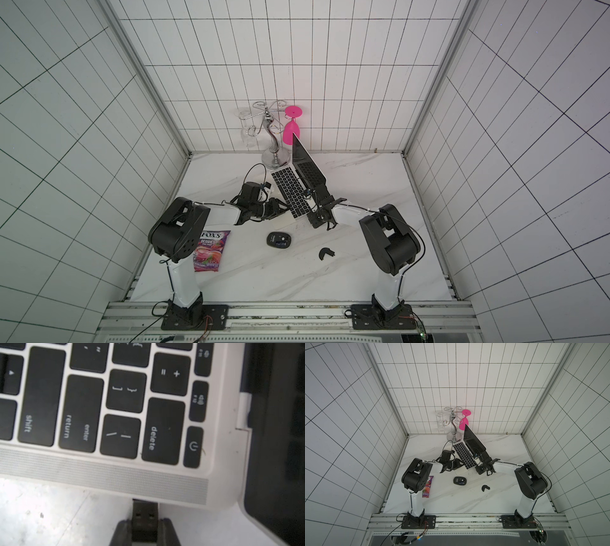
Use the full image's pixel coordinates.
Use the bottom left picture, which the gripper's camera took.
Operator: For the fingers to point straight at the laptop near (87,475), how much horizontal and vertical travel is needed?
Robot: Left 2.6 cm / up 2.5 cm
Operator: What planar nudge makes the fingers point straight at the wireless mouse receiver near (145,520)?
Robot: Left 0.0 cm / up 0.7 cm
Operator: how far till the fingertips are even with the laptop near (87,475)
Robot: 0.7 cm
